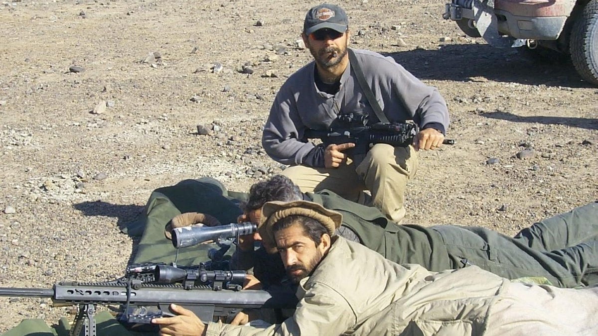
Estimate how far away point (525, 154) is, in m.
7.141
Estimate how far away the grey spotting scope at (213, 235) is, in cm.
400.8
